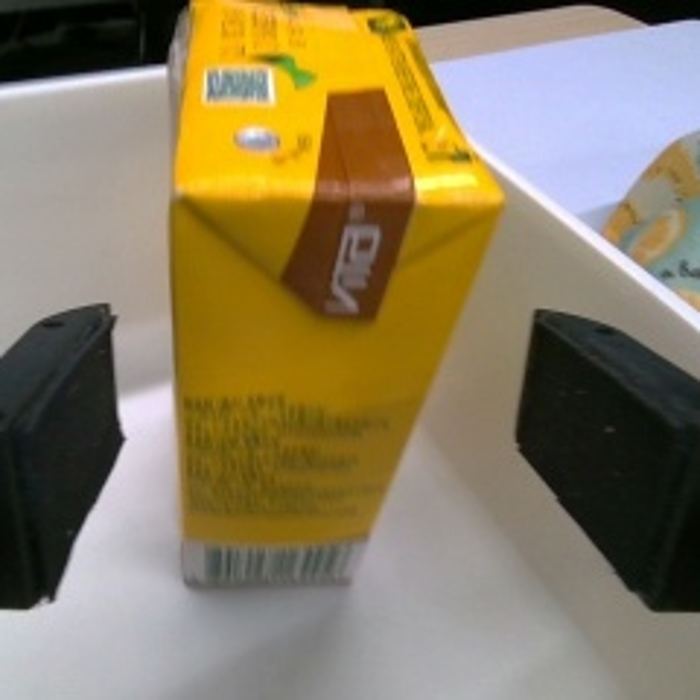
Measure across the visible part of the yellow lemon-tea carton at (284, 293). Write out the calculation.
Real size ~ 4.3 cm
Opposite edges: (173, 293), (465, 293)
Apparent size = 465 - 173 = 292 px
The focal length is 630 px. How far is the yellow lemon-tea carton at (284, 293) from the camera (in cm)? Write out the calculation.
Depth = focal length * real size / apparent size = 630 * 4.3 / 292 = 9.3 cm
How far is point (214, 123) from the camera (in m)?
0.093
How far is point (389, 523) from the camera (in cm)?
16.4
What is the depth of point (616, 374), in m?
0.081
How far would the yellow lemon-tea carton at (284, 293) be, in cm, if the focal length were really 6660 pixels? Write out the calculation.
Depth = focal length * real size / apparent size = 6660 * 4.3 / 292 = 98.1 cm
